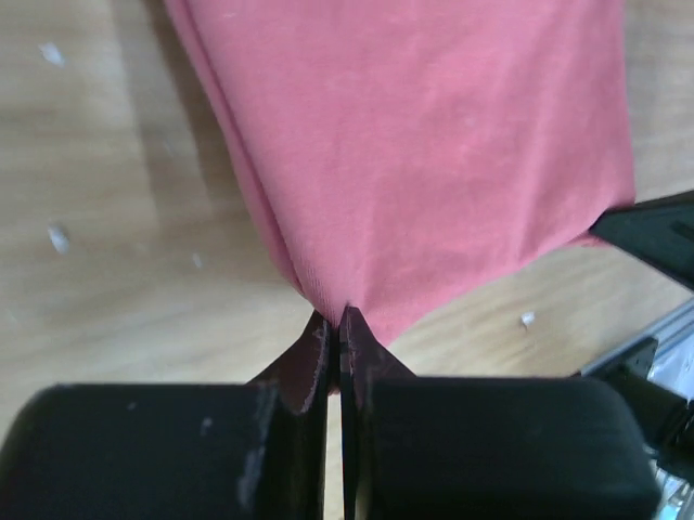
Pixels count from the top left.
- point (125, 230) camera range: 5.7 in
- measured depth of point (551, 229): 8.8 in
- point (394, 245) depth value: 7.3 in
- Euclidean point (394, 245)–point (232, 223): 2.7 in
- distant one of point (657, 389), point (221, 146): Point (657, 389)
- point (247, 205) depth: 6.2 in
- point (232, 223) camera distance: 6.5 in
